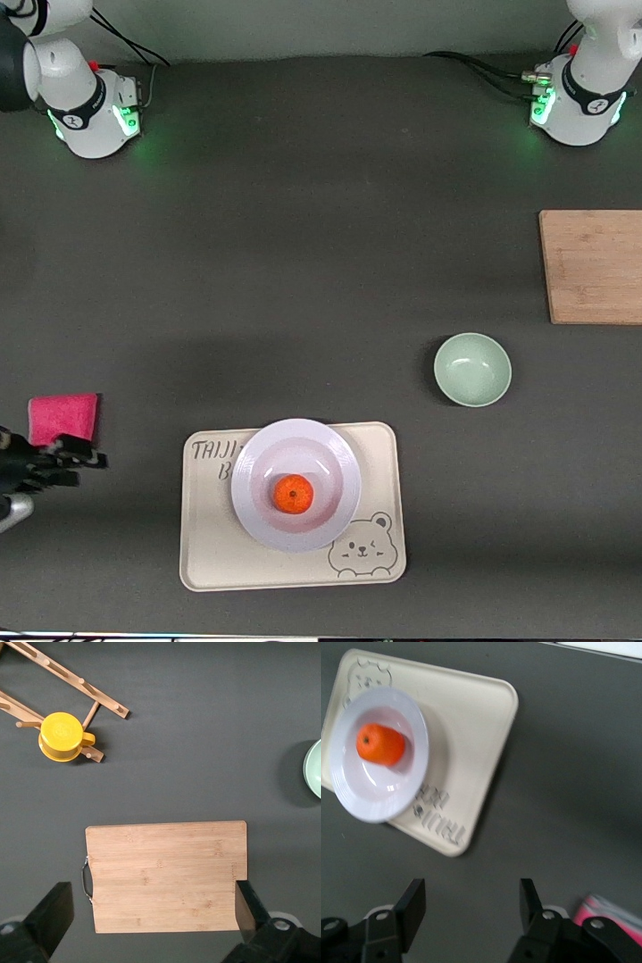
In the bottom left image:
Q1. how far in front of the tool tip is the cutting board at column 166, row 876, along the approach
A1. About 0.408 m along the axis.

